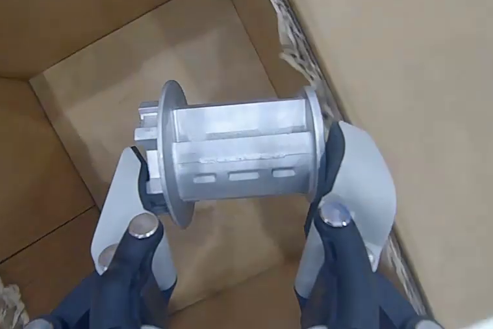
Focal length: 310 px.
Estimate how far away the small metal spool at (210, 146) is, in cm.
10.6
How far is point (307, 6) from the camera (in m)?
0.153
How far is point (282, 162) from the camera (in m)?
0.106
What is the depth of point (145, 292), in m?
0.078
